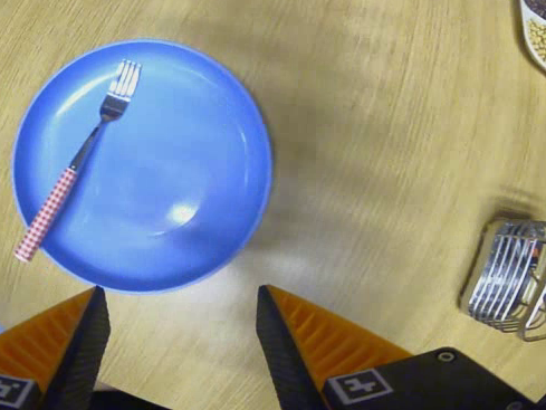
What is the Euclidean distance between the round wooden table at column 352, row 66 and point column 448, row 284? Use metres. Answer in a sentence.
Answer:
distance from the round wooden table at column 352, row 66 to point column 448, row 284 is roughly 0.227 metres
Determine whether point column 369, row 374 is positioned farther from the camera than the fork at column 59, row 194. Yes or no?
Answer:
no
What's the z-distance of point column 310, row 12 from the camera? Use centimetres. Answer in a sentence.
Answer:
In camera coordinates, point column 310, row 12 has a depth of 27.9 centimetres.
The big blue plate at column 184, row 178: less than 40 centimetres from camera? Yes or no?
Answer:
yes
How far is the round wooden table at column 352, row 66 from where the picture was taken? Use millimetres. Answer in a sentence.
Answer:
Looking through the camera, the round wooden table at column 352, row 66 is about 281 millimetres away.
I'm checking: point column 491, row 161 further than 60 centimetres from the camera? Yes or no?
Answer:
no
